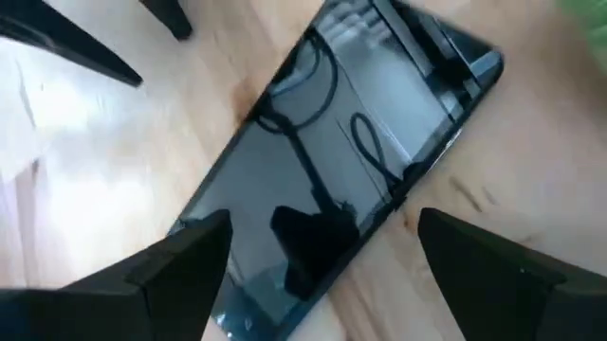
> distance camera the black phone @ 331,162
11.9 cm
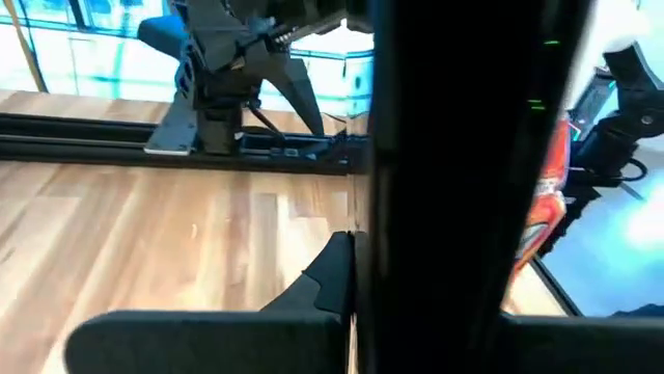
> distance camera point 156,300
28.5 cm
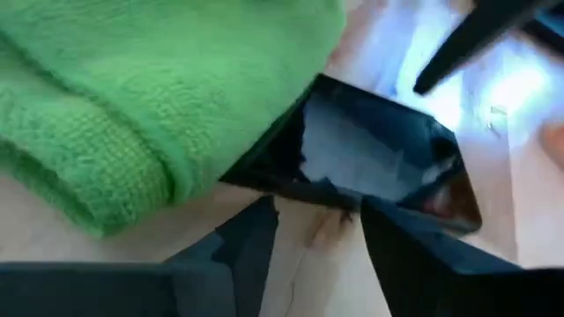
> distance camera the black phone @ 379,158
13.5 cm
